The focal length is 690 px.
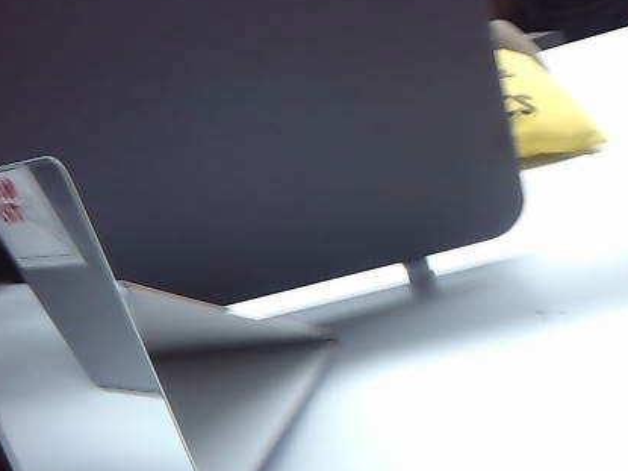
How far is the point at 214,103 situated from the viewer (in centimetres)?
53.0

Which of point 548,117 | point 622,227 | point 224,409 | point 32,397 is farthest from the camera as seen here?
point 548,117

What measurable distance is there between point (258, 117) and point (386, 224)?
134mm

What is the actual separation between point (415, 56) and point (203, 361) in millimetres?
298

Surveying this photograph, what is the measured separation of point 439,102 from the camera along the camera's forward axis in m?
0.517

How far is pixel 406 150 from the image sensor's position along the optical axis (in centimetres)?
53.5

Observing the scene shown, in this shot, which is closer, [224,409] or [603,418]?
[603,418]

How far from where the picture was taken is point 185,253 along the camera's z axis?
1.936 ft

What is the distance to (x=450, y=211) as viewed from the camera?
554 millimetres

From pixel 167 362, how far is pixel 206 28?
277 millimetres

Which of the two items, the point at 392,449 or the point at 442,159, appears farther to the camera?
the point at 442,159

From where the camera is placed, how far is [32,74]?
0.533 metres

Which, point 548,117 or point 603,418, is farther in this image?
point 548,117

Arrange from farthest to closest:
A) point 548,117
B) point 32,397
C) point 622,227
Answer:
point 548,117
point 622,227
point 32,397

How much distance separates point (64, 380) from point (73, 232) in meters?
0.086

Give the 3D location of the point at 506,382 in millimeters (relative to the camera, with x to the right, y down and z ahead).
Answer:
(129, 99, 451)

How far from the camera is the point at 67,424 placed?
365 mm

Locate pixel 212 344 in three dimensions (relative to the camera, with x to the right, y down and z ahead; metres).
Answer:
(-0.080, 0.086, 0.546)

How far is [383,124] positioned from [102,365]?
0.285m

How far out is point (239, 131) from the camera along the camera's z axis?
538mm

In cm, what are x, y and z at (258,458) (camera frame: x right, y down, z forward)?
(-3.5, 14.0, 43.0)

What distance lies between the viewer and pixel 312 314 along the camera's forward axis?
623mm

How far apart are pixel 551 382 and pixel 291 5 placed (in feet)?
1.029
